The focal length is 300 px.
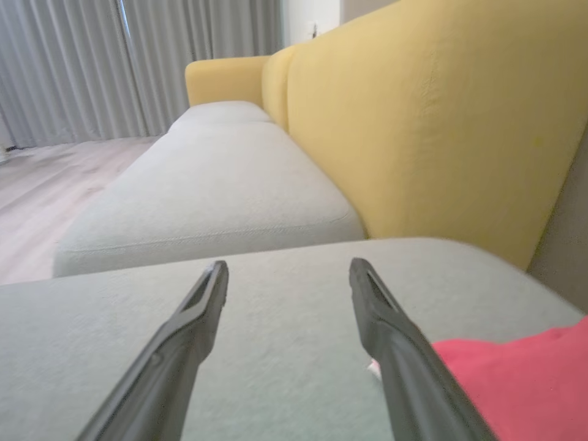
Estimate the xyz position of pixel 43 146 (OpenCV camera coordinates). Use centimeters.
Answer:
(-271.0, -80.5, 318.4)

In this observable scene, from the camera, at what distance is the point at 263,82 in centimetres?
237.3

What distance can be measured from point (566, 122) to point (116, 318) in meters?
0.636

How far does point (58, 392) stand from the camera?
0.605ft

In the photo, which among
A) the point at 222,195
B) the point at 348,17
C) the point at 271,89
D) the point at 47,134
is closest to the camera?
the point at 222,195

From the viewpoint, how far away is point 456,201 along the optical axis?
482 millimetres

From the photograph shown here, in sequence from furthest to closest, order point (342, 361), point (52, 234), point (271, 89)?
point (271, 89)
point (52, 234)
point (342, 361)

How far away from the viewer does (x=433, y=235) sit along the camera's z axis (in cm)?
50.4

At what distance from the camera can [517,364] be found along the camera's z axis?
167mm

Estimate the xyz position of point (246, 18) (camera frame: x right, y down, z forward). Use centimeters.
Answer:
(-47.8, -202.4, 313.8)

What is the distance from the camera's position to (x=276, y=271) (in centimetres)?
32.1

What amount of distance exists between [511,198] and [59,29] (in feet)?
12.846

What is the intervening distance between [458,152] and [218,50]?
11.035 ft

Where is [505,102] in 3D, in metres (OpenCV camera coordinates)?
(0.289, -0.161, 0.428)

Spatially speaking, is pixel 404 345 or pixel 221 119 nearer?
pixel 404 345

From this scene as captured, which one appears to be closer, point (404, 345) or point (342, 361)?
point (404, 345)

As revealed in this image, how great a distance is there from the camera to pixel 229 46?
126.02 inches

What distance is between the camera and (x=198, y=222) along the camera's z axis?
50.8 cm

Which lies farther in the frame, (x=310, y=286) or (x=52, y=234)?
(x=52, y=234)

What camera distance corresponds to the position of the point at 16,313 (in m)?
0.264

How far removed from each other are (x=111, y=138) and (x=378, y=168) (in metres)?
3.587

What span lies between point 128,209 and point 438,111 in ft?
1.730

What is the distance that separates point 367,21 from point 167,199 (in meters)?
0.524
